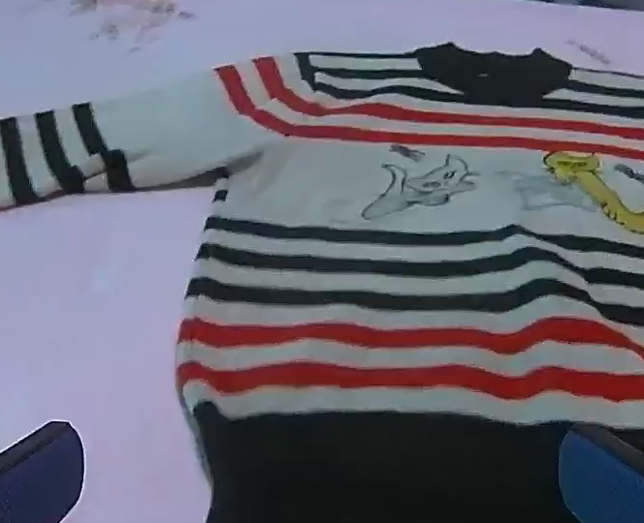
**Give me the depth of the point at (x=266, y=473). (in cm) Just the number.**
35.8

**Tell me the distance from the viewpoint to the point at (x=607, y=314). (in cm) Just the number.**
44.4

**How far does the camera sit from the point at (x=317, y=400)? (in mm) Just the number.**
395

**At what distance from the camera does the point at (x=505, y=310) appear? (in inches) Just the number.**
17.6

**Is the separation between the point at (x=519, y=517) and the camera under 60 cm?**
yes

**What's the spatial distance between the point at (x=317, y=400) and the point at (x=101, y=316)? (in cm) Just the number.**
15.2

